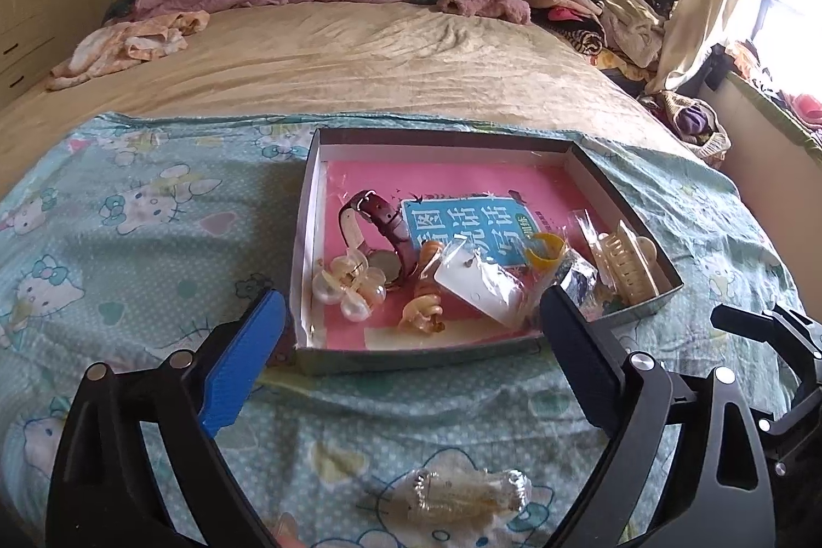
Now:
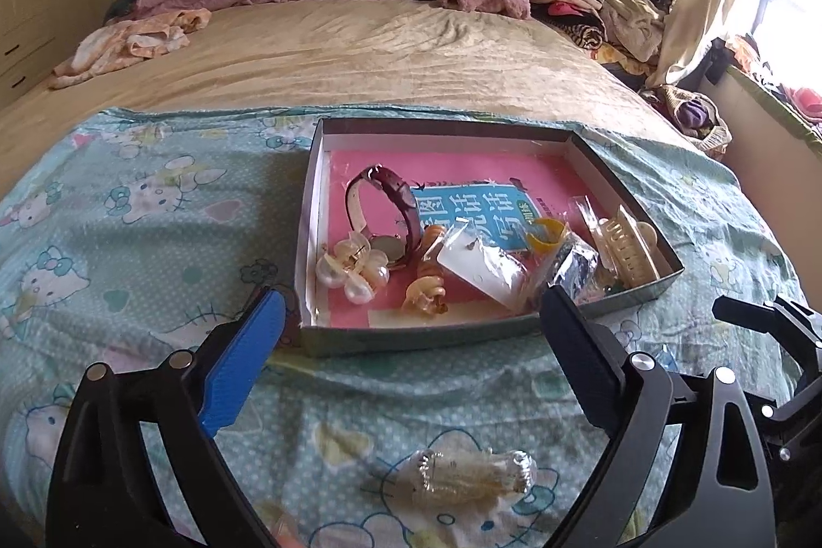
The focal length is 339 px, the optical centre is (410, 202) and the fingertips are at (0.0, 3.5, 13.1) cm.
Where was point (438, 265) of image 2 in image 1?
[435, 283]
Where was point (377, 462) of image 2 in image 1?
[373, 480]
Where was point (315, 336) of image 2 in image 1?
[311, 356]
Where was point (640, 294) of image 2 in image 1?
[639, 310]
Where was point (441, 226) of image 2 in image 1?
[439, 241]
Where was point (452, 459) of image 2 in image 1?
[447, 479]
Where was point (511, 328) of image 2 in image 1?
[508, 347]
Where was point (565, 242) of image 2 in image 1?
[564, 259]
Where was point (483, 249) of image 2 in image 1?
[481, 266]
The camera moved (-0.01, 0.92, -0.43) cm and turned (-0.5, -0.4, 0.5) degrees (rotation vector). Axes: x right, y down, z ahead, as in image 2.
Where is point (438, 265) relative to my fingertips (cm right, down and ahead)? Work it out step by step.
Same point in image 1: (435, 283)
Lens distortion: small
Without the rotation = (435, 283) rotated by (0.5, 0.4, -0.5) degrees = (438, 280)
Shift in y = 280 - 265 = 15 px
Pixels from centre = 280 - 202 = 78 px
Depth = (focal length * move down - pixels from centre * move ahead) / shift = (339 * 0.92 - 78 * (-0.43)) / 15 = (311.88 - (-33.54)) / 15 = 345.42 / 15 = 23.0 cm
Right of the camera = (x - centre x) * depth / focal length = (438 - 410) * 23.0 / 339 = 1.9 cm
Down from the camera = (y - centre y) * depth / focal length = (265 - 202) * 23.0 / 339 = 4.3 cm
From the fingertips = (right, down, depth) - fingertips = (1.9, 4.3, 23.0) - (0.0, 3.5, 13.1) = (1.9, 0.8, 9.9) cm
Between the fingers? no
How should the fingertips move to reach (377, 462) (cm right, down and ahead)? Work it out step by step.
Same point in image 1: (373, 480)
Lens distortion: too large to triangulate
Estimated depth: about 13.9 cm
Right of the camera: about -1.7 cm
Down from the camera: about 13.7 cm
From the fingertips = (right, down, depth) - fingertips = (-1.7, 13.7, 13.9) - (0.0, 3.5, 13.1) = (-1.7, 10.2, 0.8) cm
Between the fingers? no
